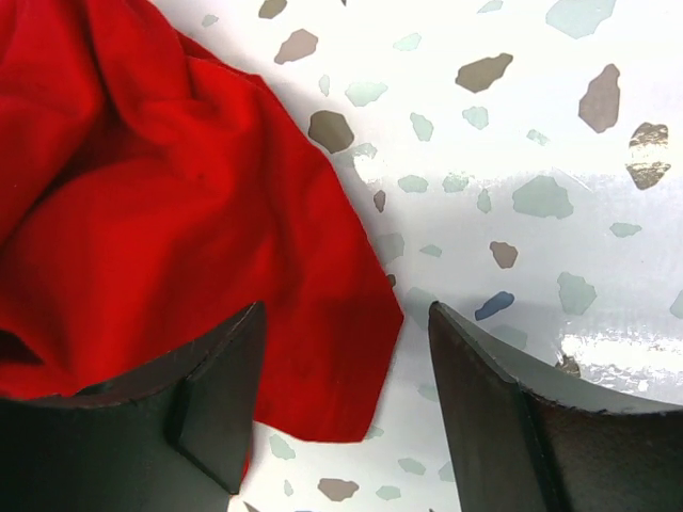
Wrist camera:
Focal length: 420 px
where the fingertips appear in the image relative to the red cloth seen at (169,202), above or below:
below
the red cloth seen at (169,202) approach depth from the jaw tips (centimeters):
3.6
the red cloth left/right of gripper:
left
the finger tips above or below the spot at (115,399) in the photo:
above
